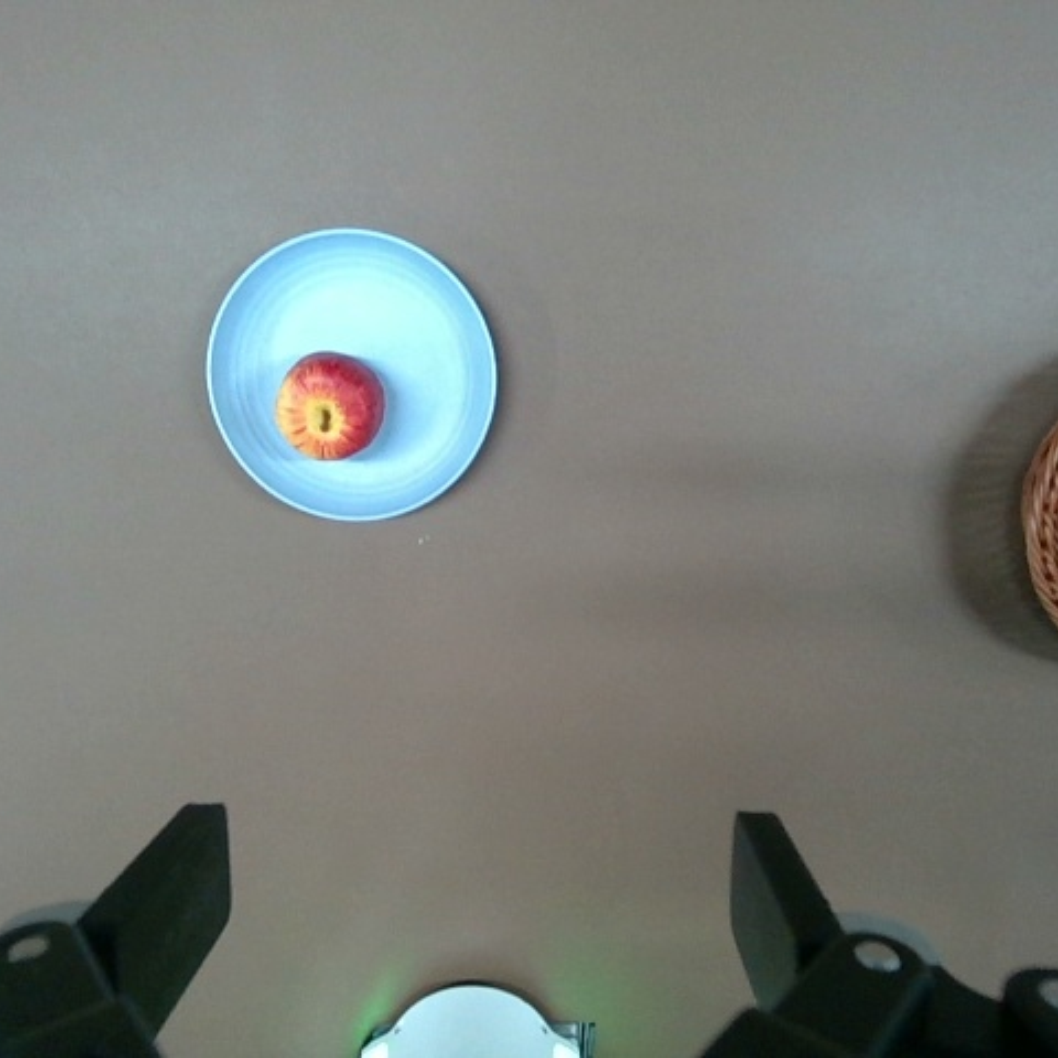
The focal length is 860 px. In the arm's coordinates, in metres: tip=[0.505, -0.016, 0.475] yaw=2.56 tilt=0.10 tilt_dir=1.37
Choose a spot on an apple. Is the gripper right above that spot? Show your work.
Apple: at (331, 402)
Going straight down, the gripper lands at: (497, 505)
Offset right in the picture ≈ -0.104 m
Offset up in the picture ≈ 0.080 m
Picture right, in the arm's axes = (cos(yaw), sin(yaw)) = (cos(2.56), sin(2.56)) = (-0.836, 0.549)
Picture up, in the arm's axes = (-sin(yaw), cos(yaw)) = (-0.549, -0.836)
Move = offset right × picture right + offset up × picture up = -0.104 × (-0.836, 0.549) + 0.080 × (-0.549, -0.836) = (0.043, -0.124) m
New position = tip + move = (0.505, -0.016) + (0.043, -0.124) = (0.548, -0.140) m
Length of the move = √(0.043² + (-0.124)²) = 0.131 m
Lined up (within 0.02 m)? 0.131 ≥ 0.02, so no
